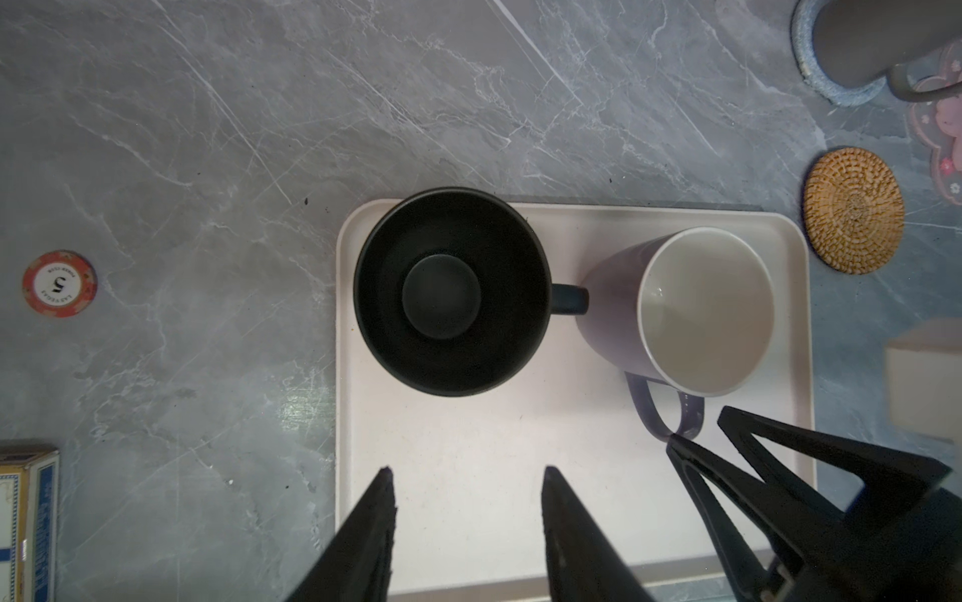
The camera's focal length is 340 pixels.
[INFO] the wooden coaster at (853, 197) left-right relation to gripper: Right.
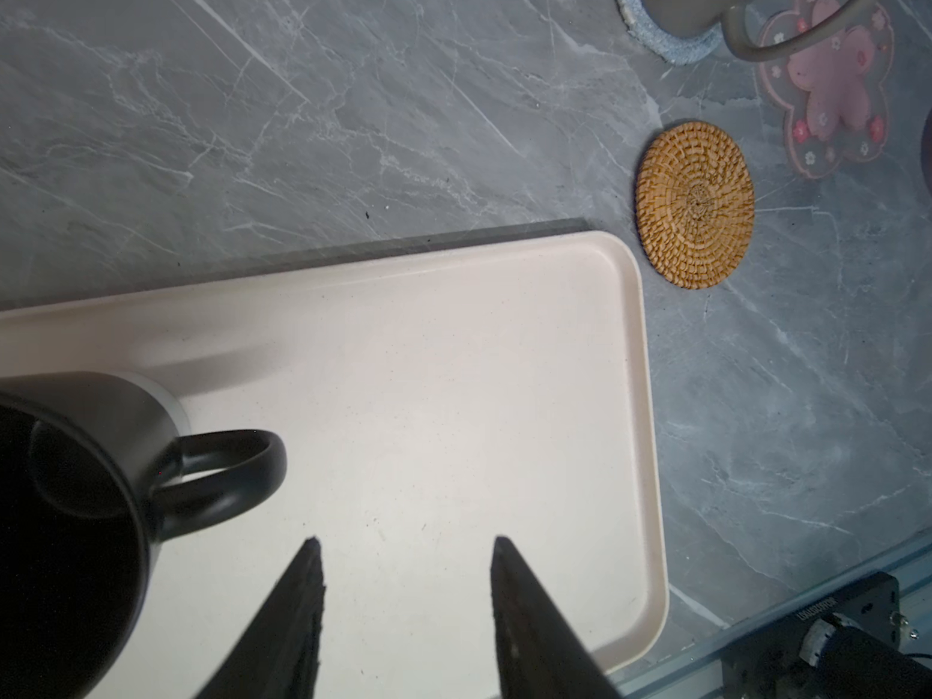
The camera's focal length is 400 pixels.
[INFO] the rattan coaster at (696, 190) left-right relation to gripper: Right.
